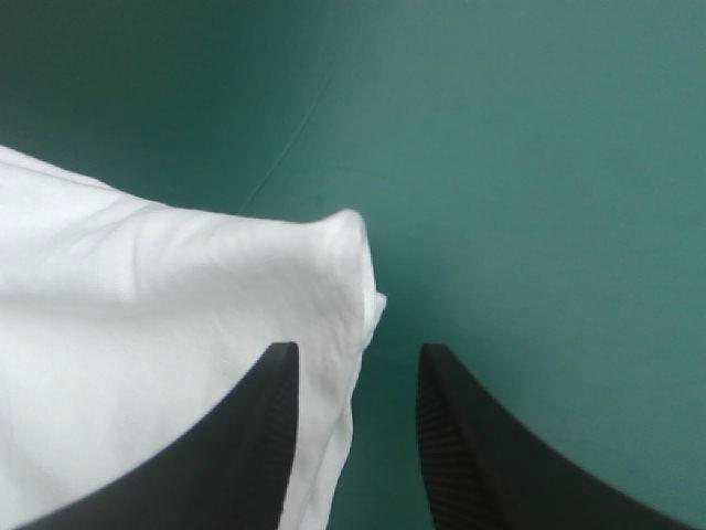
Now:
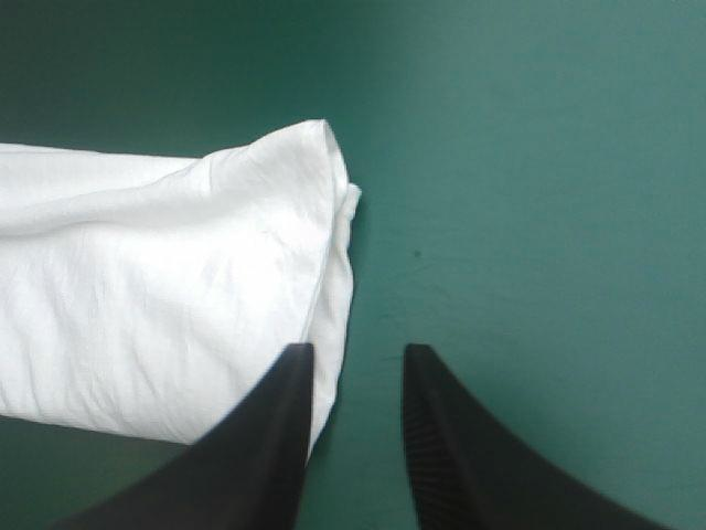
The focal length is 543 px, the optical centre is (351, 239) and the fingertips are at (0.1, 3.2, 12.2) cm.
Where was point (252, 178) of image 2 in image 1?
[214, 290]
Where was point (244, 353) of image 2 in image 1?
out of view
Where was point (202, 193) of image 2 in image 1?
[119, 294]
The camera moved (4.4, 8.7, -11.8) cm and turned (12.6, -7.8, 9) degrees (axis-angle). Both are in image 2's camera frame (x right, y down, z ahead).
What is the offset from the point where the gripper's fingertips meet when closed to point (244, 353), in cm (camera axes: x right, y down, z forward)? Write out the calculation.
Same point in image 1: out of view, so can't triangulate
Depth by eye ≈ 27.7 cm
Right of the camera = (x − centre x) × depth / focal length = (244 − 351) × 27.7 / 543 = -5.5 cm
Down from the camera = (y − centre y) × depth / focal length = (353 − 239) × 27.7 / 543 = 5.8 cm
From the fingertips = (right, down, depth) − fingertips = (-5.5, 5.8, 27.7) − (0.1, 3.2, 12.2) = (-5.6, 2.6, 15.5) cm
Would the fingertips close on that exact spot? no
